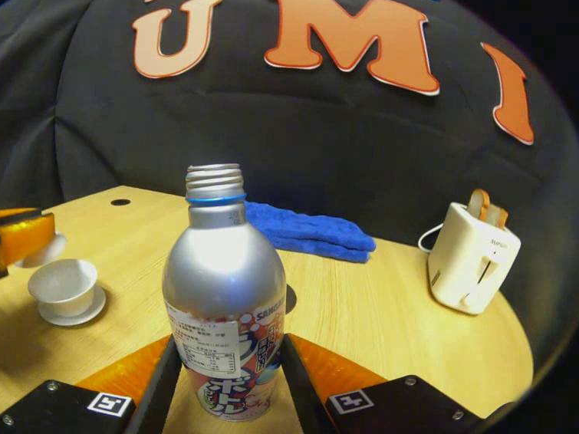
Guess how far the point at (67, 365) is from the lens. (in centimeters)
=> Somewhere near 12.3 centimeters.
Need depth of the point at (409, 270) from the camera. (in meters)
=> It's roughly 0.447 meters from the lens.
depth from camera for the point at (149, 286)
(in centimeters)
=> I'd estimate 28.3 centimeters.
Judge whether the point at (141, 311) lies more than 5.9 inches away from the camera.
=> yes
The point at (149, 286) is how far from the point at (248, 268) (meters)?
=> Looks like 0.267 meters.
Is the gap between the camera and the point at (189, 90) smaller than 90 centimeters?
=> yes
